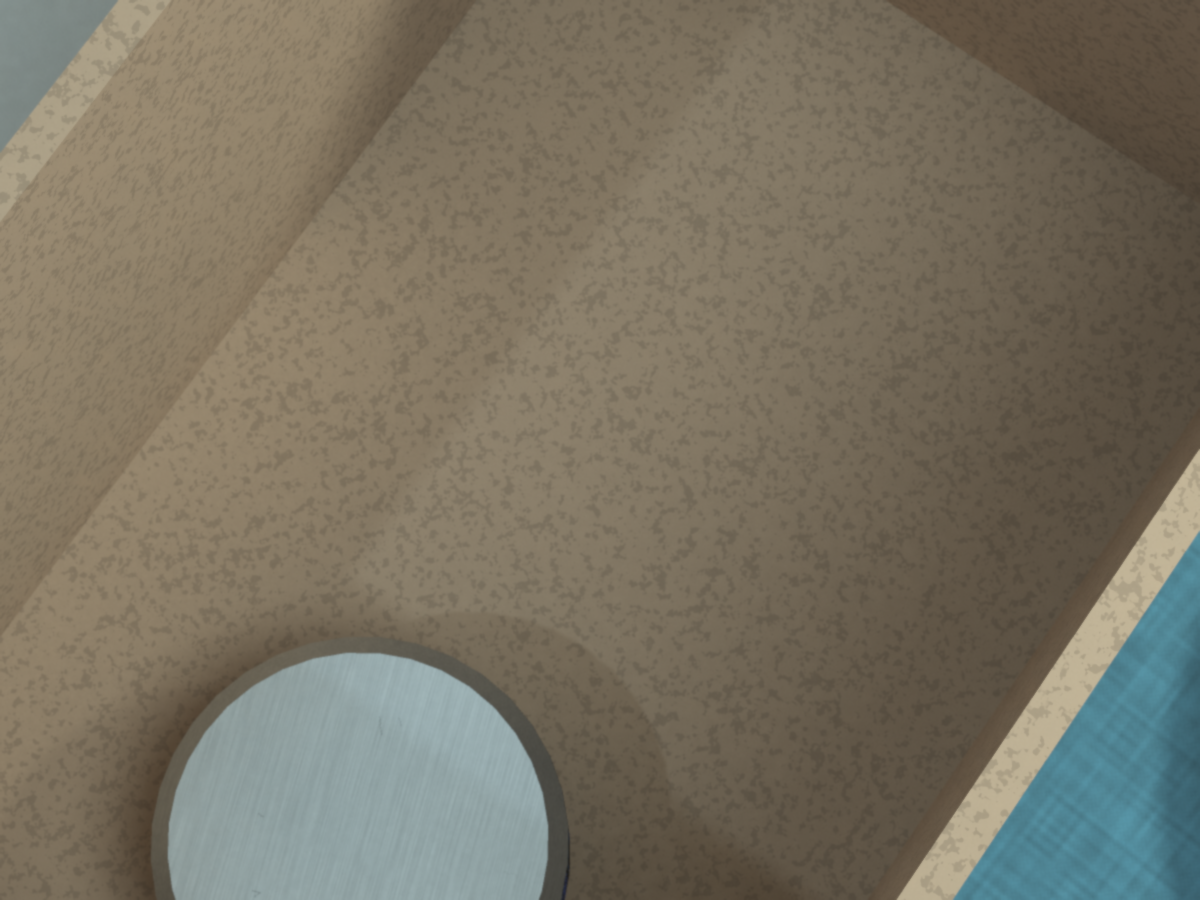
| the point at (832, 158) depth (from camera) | 69.8 centimetres |
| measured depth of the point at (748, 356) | 68.8 centimetres |
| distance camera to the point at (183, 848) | 63.0 centimetres |
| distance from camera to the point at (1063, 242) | 69.4 centimetres |
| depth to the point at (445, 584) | 67.7 centimetres |
